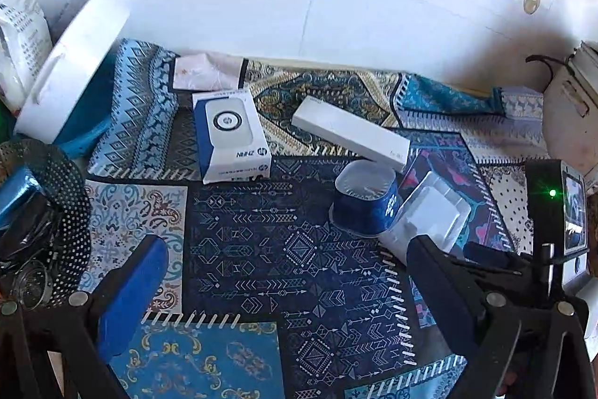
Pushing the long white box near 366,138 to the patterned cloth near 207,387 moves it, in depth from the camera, closer
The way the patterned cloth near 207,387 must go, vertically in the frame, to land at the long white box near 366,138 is up.
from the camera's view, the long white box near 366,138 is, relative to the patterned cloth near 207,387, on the right.
